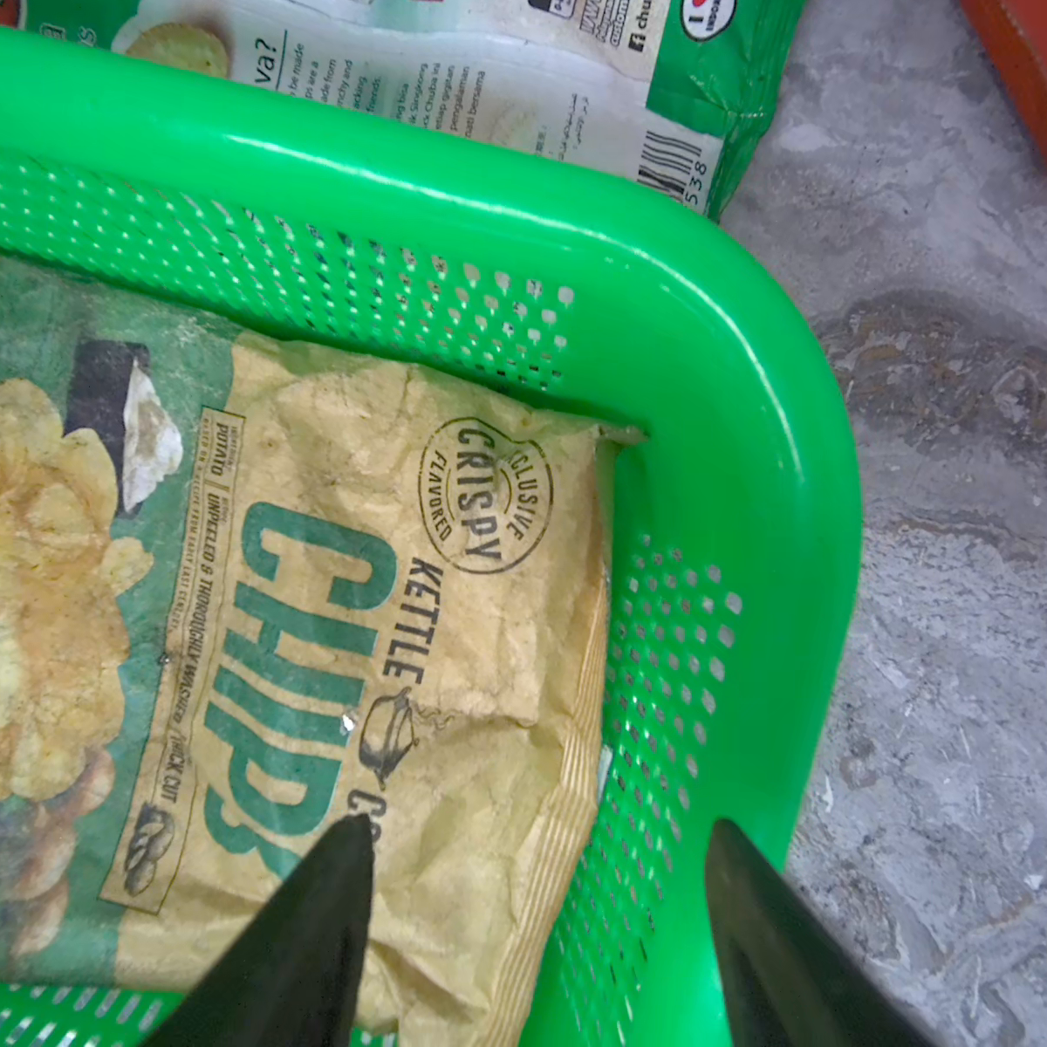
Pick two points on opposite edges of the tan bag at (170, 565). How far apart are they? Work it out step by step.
Physical span ≈ 19.6 cm
Edge pixels: (108, 980), (209, 315)
Span in pixels = √((209 - 108)² + (980 - 315)²) = 673 px
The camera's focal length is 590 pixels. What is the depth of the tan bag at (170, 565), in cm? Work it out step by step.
Depth = focal length × physical span / span in pixels = 590 × 19.6 / 673 = 17.2 cm
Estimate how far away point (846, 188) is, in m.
0.200
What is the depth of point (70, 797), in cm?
18.6
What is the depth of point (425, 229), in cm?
11.9
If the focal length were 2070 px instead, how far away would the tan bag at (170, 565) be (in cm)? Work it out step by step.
Depth = focal length × physical span / span in pixels = 2070 × 19.6 / 673 = 60.3 cm
